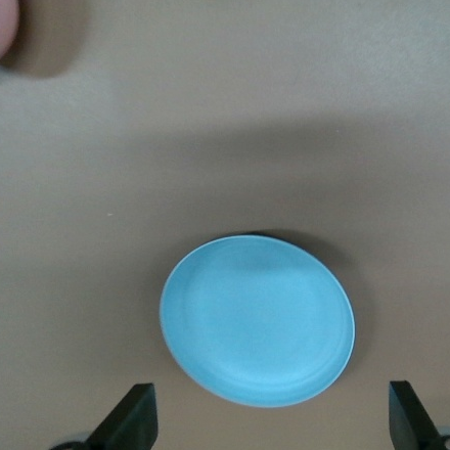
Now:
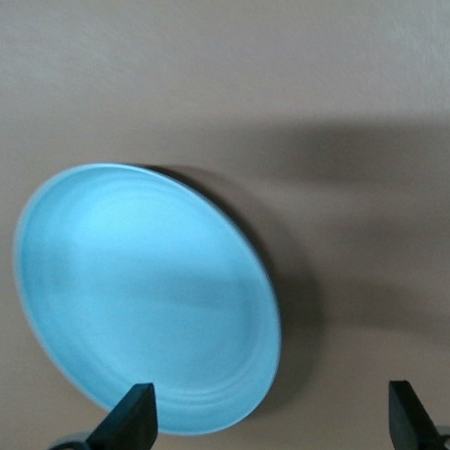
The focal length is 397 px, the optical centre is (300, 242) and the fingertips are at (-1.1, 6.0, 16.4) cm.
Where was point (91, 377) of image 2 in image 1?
[207, 379]
